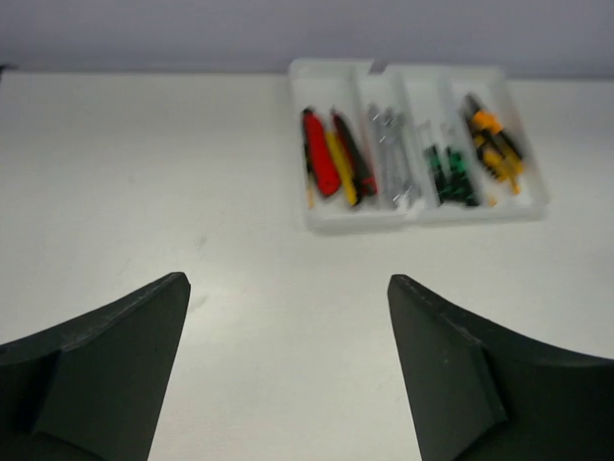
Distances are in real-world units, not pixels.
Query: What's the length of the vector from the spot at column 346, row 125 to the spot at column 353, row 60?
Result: Going straight from the spot at column 346, row 125 to the spot at column 353, row 60 covers 13.5 cm.
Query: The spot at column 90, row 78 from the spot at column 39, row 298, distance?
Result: distance from the spot at column 90, row 78 to the spot at column 39, row 298 is roughly 34.1 cm
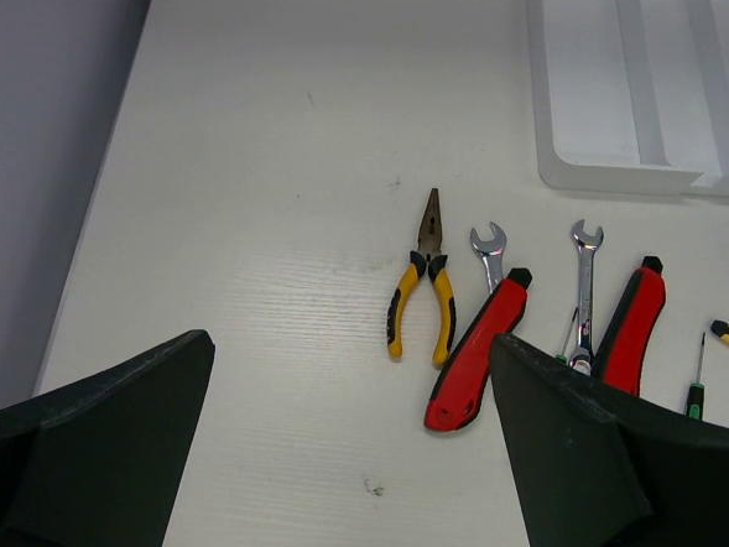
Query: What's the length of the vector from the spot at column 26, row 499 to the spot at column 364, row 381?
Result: Going straight from the spot at column 26, row 499 to the spot at column 364, row 381 covers 33.7 cm.
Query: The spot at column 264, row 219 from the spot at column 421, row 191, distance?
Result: distance from the spot at column 264, row 219 to the spot at column 421, row 191 is roughly 15.0 cm
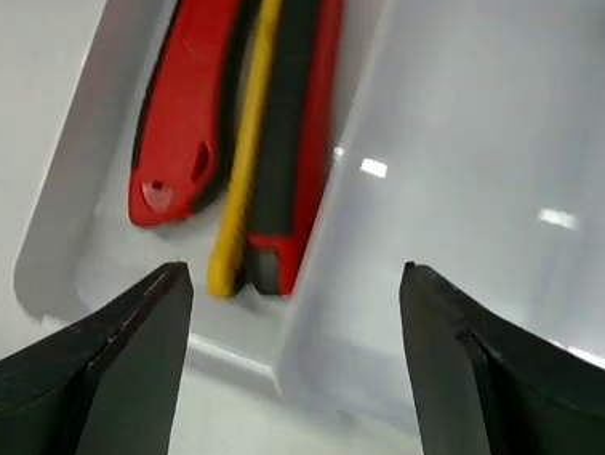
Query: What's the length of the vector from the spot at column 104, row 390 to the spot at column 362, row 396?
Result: Going straight from the spot at column 104, row 390 to the spot at column 362, row 396 covers 16.9 cm.
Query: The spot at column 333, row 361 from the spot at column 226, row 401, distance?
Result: distance from the spot at column 333, row 361 to the spot at column 226, row 401 is roughly 4.7 cm
